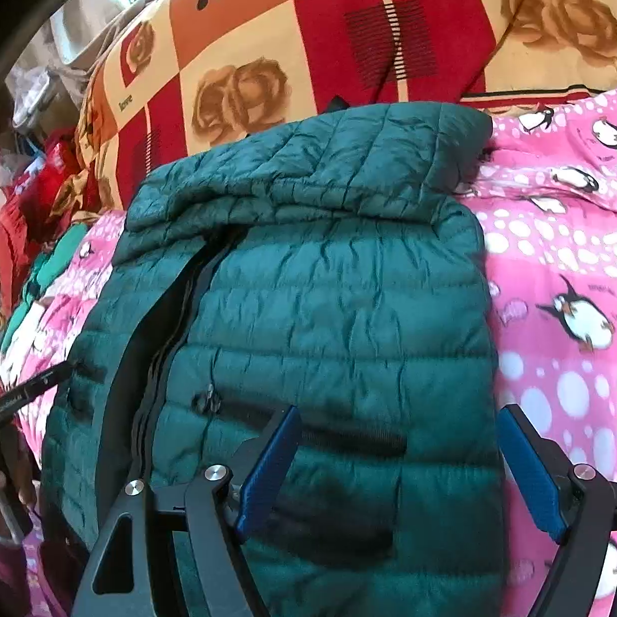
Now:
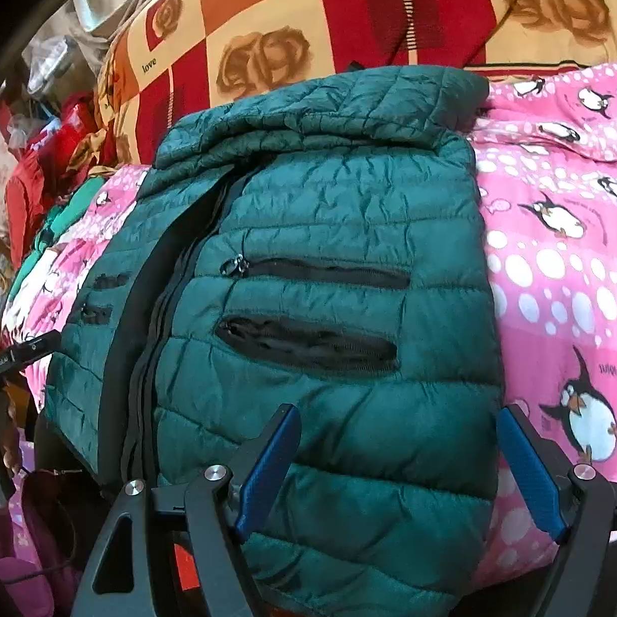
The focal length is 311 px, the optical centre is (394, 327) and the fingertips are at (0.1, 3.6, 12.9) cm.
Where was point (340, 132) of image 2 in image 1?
[318, 204]
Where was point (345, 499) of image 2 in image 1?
out of view
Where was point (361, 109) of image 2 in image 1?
[341, 174]
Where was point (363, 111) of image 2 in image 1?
[343, 178]
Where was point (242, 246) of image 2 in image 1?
[212, 374]
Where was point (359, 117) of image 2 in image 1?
[338, 186]
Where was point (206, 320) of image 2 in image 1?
[186, 464]
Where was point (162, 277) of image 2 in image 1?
[136, 389]
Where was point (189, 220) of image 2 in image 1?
[156, 319]
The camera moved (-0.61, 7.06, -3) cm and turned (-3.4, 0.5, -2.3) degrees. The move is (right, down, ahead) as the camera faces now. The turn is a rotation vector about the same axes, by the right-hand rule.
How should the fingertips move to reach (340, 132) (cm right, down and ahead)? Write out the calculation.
Same point in image 1: (318, 204)
Lens distortion: too large to triangulate
Depth by eye: about 23.9 cm
Right of the camera: about -4.9 cm
Down from the camera: about -17.8 cm
Offset = (right, down, depth) - fingertips = (-4.9, -17.8, 23.9) - (0.1, 3.6, 12.9) = (-5.0, -21.4, 11.0) cm
Between the fingers? no
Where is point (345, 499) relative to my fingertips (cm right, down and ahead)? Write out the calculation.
Same point in image 1: out of view, so can't triangulate
Depth by eye: about 11.5 cm
Right of the camera: about -2.1 cm
Down from the camera: about 7.2 cm
Offset = (right, down, depth) - fingertips = (-2.1, 7.2, 11.5) - (0.1, 3.6, 12.9) = (-2.2, 3.6, -1.4) cm
Between the fingers? no
